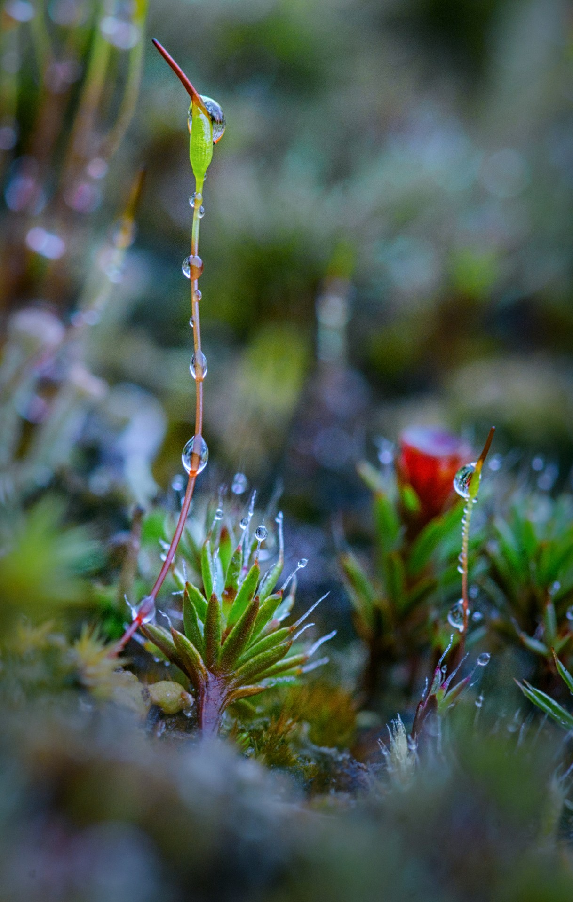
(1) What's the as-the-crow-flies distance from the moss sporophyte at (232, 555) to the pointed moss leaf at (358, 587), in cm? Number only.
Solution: 0.6
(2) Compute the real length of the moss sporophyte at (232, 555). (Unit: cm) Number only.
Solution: 1.8
